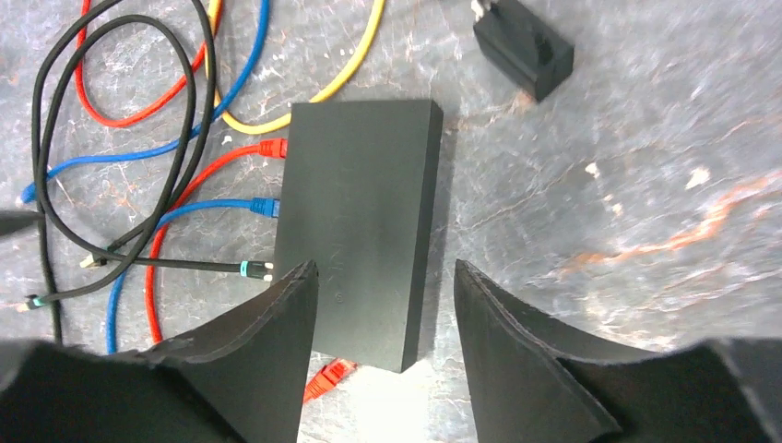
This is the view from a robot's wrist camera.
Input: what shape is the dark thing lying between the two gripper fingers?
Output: it's a flat rectangular box.
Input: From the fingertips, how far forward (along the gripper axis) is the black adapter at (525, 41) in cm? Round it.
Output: 12 cm
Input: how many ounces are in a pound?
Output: 16 ounces
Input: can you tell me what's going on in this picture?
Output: a gripper with two black fingers is reaching toward a black box on a grey marbled surface, with several colored cables lying around it.
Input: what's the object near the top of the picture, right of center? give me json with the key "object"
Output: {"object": "small black block"}
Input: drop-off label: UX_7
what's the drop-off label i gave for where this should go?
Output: UX_7
